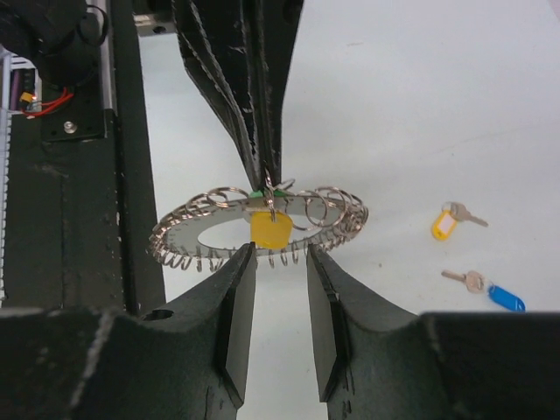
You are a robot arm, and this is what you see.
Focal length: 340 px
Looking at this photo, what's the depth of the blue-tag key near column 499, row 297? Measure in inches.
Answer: 16
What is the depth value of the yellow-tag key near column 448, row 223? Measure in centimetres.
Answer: 43
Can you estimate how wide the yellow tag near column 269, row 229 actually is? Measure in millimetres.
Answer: 22
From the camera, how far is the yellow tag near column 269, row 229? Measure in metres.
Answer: 0.18
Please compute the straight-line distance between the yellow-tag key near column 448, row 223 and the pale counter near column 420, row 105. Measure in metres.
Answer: 0.18
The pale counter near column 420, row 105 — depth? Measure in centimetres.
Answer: 49
